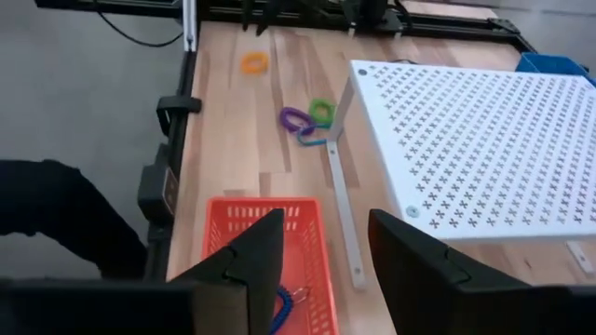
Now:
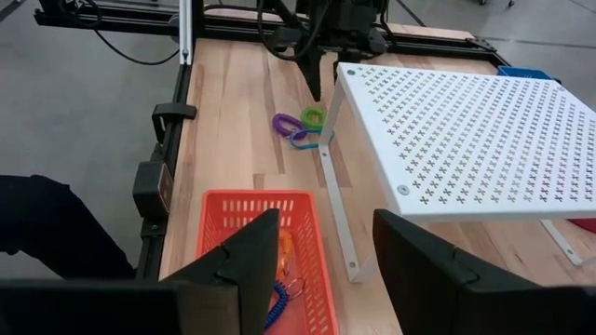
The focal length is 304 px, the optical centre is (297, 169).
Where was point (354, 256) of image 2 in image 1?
[359, 262]
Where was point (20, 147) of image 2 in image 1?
[32, 124]
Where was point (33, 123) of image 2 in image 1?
[43, 99]
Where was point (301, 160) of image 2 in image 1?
[308, 158]
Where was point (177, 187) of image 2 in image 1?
[182, 188]
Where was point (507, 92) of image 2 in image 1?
[529, 92]
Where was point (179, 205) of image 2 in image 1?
[184, 206]
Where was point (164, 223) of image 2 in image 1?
[169, 226]
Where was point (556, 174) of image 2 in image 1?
[577, 191]
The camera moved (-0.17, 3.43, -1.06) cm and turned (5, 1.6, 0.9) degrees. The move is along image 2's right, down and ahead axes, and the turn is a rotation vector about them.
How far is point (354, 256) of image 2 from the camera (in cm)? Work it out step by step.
In image 1: (359, 262)
Lens distortion: small
Corrected for the turn = (359, 262) rotated by (-5, -1.6, -0.9) degrees = (354, 290)
Parallax in y = 290 - 256 = 34 px
Pixels from centre = 290 - 169 = 121 px
Depth = (focal length * move down - pixels from centre * move ahead) / parallax = (304 * 3.43 - 121 * (-1.06)) / 34 = (1042.72 - (-128.26)) / 34 = 1170.98 / 34 = 34.4 cm
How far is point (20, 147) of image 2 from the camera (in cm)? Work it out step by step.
In image 1: (32, 124)
Lens distortion: small
Corrected for the turn = (32, 124) rotated by (-5, -1.6, -0.9) degrees = (19, 154)
Parallax in y = 154 - 147 = 7 px, too small to triangulate
Depth by eye ~ 144.9 cm
